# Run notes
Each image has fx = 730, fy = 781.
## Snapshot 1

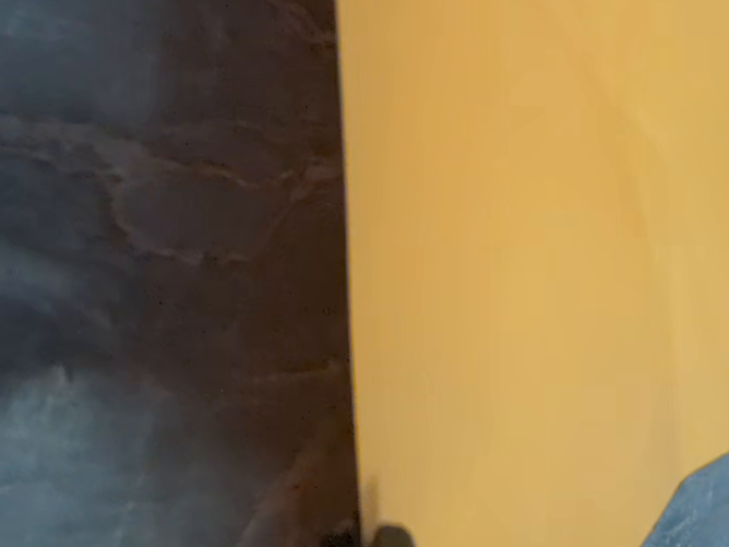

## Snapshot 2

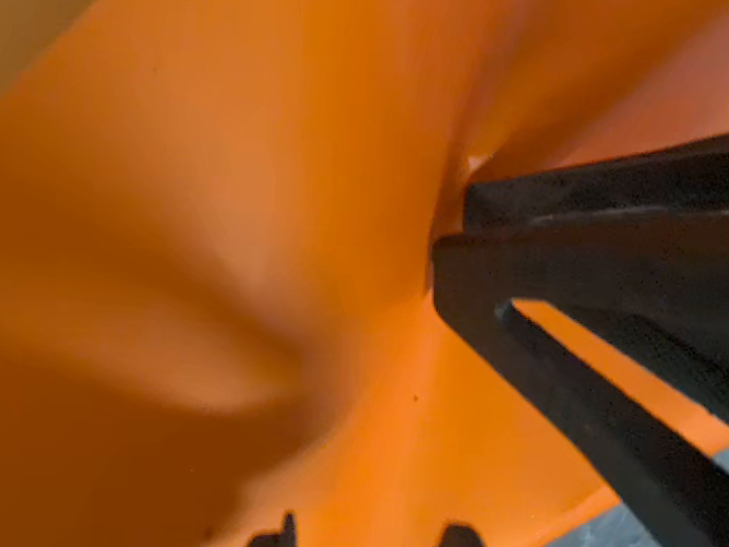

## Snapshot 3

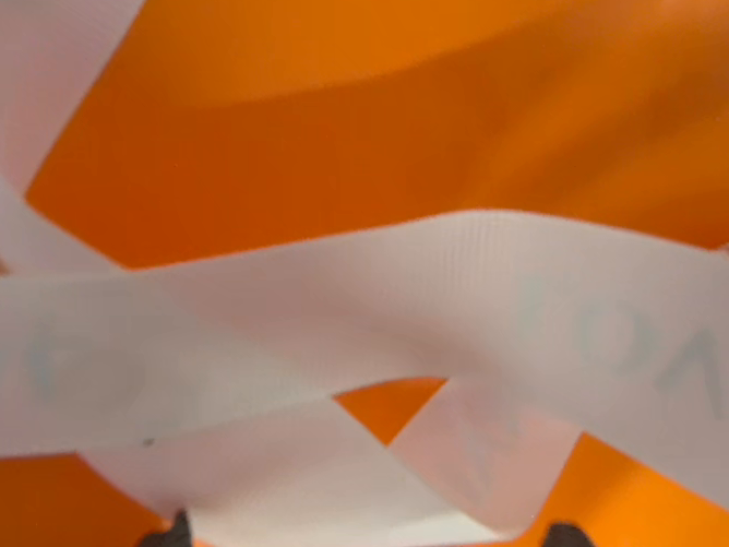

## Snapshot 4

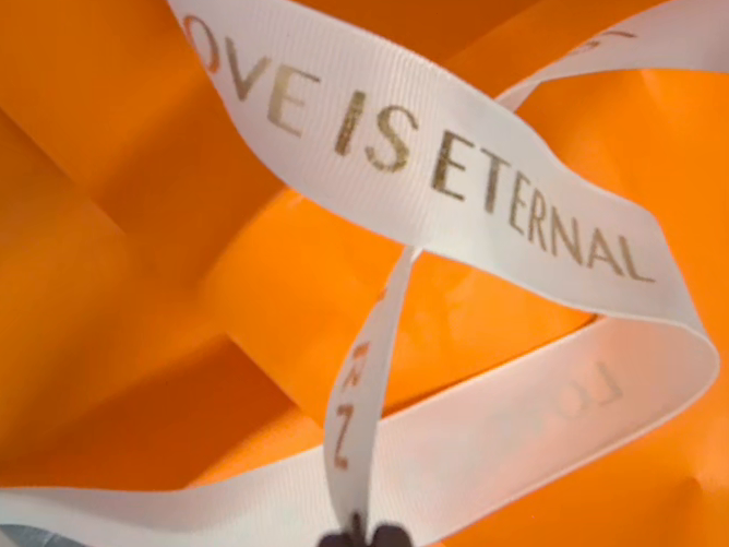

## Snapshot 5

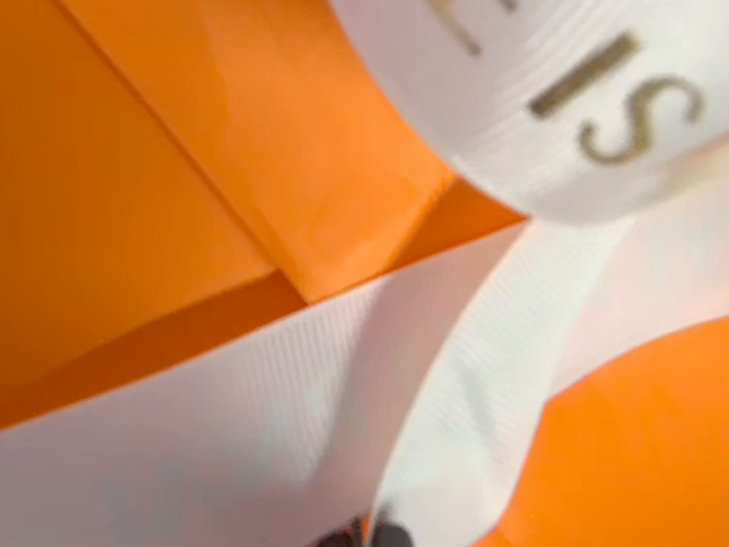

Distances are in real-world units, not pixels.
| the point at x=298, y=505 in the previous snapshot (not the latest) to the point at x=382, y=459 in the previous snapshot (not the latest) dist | 2 centimeters. |
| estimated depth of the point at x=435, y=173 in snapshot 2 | 13 centimeters. |
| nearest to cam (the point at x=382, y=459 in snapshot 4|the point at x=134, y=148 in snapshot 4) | The point at x=134, y=148 in snapshot 4. |
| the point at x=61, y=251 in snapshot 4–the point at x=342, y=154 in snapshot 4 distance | 7 centimeters. |
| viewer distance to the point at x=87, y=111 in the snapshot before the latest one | 14 centimeters. |
